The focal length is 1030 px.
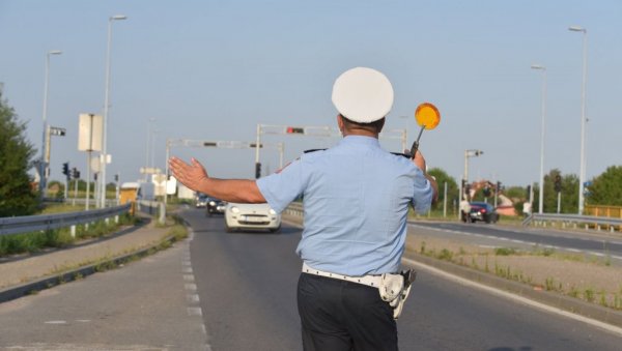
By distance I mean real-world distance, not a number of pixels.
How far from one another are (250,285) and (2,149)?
33.5m

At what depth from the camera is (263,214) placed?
118 ft

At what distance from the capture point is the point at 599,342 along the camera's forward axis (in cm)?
1036

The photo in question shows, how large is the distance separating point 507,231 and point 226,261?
24.6 m

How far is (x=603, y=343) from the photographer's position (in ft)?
33.8

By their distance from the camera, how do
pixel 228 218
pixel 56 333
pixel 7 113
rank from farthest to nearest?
1. pixel 7 113
2. pixel 228 218
3. pixel 56 333

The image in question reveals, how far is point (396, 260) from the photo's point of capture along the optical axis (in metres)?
4.24

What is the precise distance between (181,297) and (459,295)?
4.12 m

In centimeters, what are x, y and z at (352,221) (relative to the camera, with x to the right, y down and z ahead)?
(17, 18, 415)

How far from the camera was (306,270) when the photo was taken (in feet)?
13.8

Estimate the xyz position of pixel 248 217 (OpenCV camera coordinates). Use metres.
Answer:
(-2.19, 1.48, 36.03)

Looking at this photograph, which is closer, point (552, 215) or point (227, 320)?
point (227, 320)

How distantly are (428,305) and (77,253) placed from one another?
10525mm

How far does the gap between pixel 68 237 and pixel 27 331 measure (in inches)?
638

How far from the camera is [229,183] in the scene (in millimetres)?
4324

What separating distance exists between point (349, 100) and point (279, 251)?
2237 cm

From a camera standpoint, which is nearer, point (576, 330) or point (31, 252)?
point (576, 330)

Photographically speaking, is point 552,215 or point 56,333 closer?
point 56,333

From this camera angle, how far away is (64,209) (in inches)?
2322

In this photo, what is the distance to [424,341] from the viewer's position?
1018 cm

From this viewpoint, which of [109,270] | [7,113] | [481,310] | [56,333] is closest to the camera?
[56,333]

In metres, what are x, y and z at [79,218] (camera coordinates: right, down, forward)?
(-6.28, 1.18, 28.00)

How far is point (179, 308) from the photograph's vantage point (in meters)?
12.8
